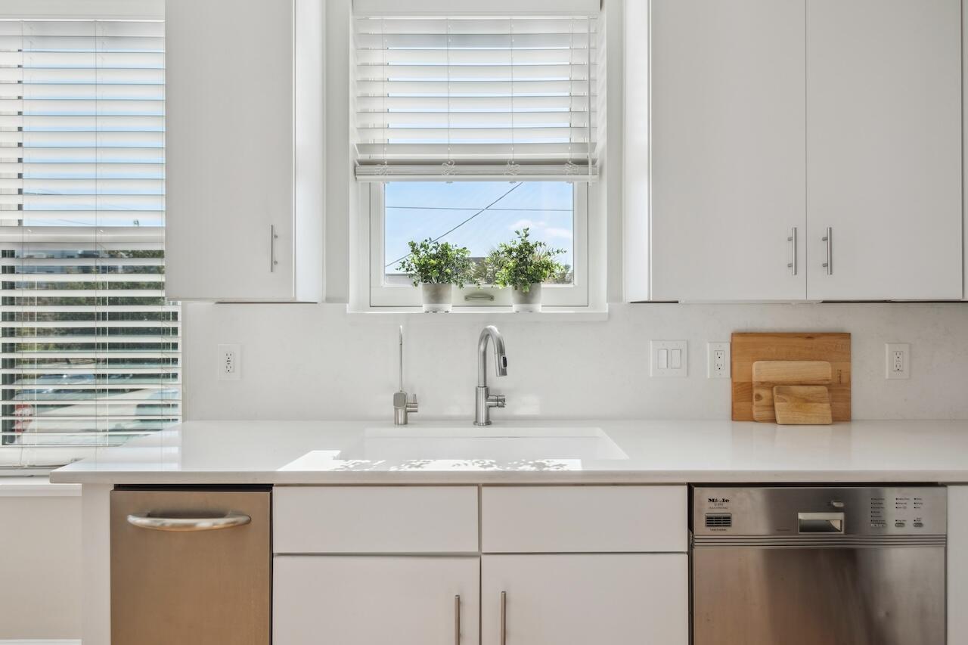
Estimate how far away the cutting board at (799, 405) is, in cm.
174.2
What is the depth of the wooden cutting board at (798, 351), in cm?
177.8
